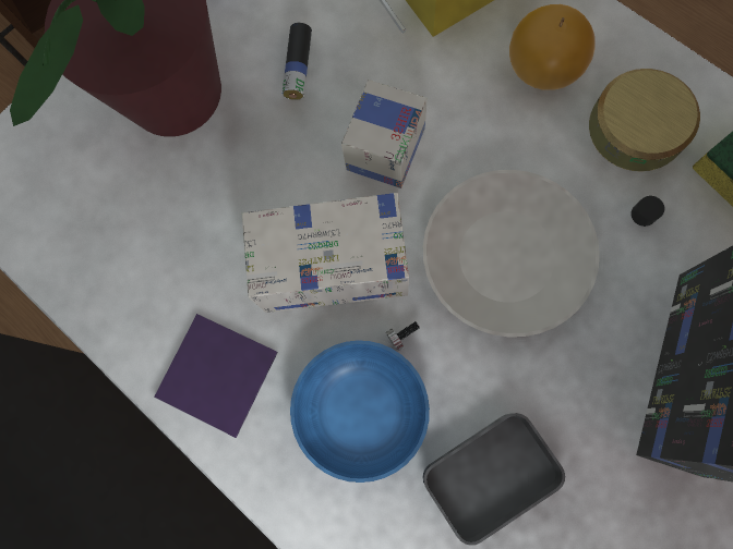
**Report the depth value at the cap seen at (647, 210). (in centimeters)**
57.6 centimetres

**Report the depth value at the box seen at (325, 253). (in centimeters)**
52.5 centimetres

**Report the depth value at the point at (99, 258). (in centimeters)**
61.0 centimetres

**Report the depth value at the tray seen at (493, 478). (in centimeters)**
54.8 centimetres

